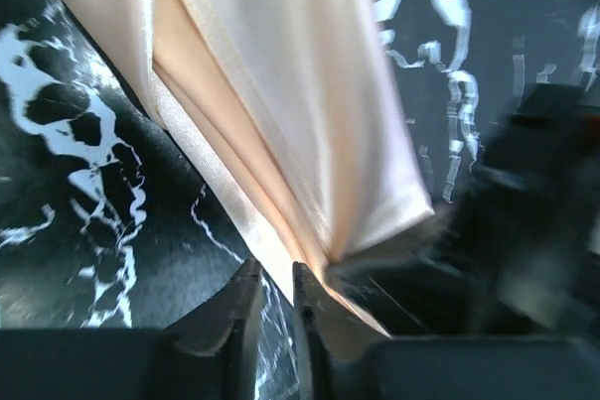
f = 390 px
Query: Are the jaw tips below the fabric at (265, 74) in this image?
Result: yes
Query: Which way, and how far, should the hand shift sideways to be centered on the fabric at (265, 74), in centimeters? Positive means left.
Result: 0.5
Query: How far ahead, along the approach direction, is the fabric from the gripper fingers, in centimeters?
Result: 4.6
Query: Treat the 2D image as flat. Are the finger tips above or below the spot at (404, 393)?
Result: above
